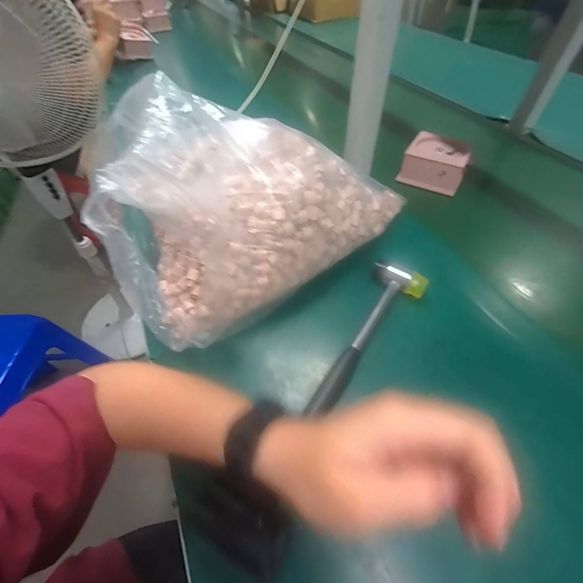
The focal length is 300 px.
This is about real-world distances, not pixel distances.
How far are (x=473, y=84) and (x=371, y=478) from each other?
103.7cm

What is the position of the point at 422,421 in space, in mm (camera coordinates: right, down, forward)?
(61, 60, 140)

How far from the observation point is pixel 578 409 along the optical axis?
52.7cm

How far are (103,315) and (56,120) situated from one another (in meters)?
0.86

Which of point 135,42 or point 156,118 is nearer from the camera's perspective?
point 156,118

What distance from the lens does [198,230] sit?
356 mm

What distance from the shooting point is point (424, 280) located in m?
0.39

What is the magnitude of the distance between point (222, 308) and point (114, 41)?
119.3 cm

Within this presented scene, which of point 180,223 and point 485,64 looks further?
point 485,64

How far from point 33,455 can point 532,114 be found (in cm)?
95.0

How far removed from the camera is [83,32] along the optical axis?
1.758 feet

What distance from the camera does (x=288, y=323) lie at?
1.321ft

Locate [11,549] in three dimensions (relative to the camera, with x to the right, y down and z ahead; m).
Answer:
(-0.151, 0.139, 0.163)

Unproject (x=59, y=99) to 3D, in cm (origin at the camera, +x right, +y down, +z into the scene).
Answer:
(-43.3, -35.7, 56.4)

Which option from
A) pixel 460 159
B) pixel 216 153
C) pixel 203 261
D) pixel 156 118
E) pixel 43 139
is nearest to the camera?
pixel 156 118

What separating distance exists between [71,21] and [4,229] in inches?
67.92

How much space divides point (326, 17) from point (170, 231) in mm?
1667

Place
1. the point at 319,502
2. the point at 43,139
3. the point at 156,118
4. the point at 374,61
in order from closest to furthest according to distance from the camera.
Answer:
the point at 319,502, the point at 156,118, the point at 374,61, the point at 43,139

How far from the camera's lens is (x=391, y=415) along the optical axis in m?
0.15

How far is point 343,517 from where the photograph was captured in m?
0.14

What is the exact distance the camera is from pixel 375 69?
0.44m

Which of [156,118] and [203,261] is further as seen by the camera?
[203,261]

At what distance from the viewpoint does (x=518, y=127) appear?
2.207ft
